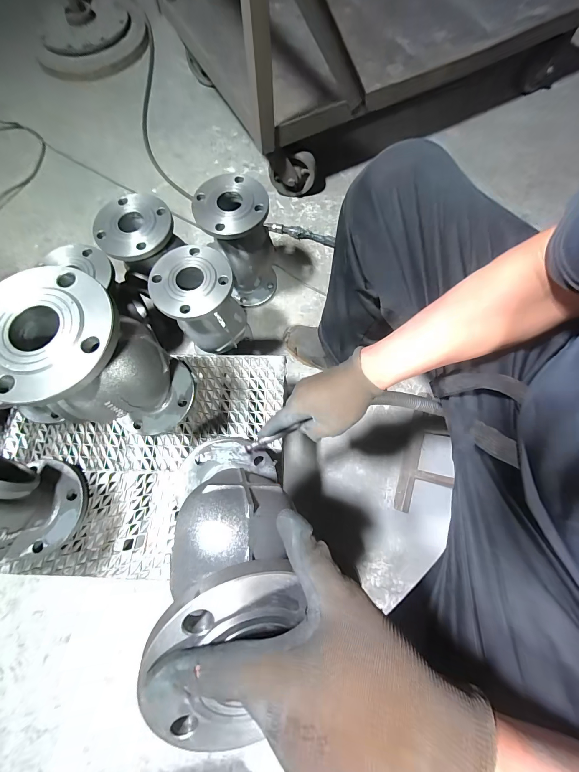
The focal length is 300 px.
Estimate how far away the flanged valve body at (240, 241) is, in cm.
72.5
